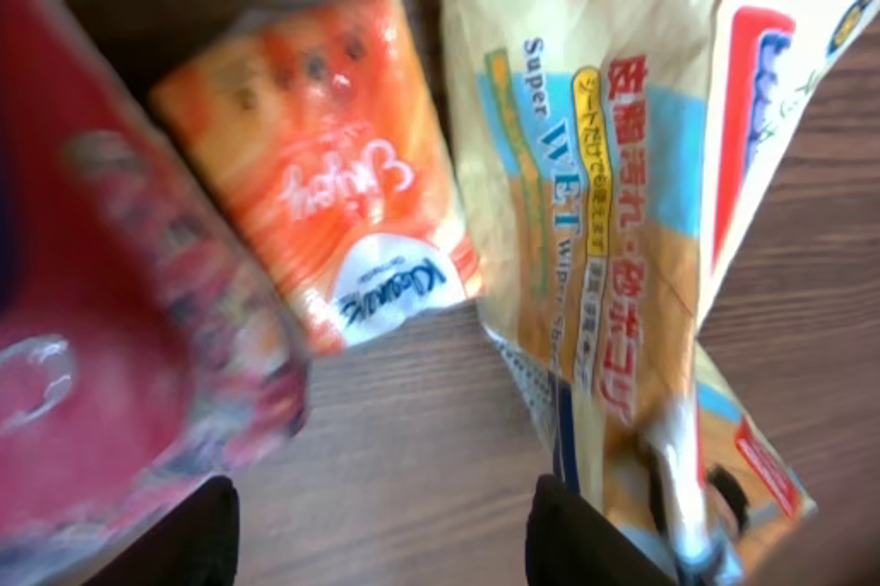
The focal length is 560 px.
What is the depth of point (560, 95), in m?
0.102
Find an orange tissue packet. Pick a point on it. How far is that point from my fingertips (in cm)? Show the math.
Where the fingertips would meet: at (368, 507), depth: about 9.5 cm
Orange tissue packet: at (321, 189), depth: about 11.9 cm
Forward = object depth - fingertip depth = 11.9 - 9.5 = 2.4 cm
Right of the fingertips: about -1.0 cm
Down from the fingertips: about -6.0 cm
Total distance = sqrt(forward^2 + right^2 + down^2) = sqrt(2.4^2 + (-1.0)^2 + (-6.0)^2) = 6.5 cm
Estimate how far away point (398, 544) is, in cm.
23.5
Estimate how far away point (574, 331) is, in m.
0.117
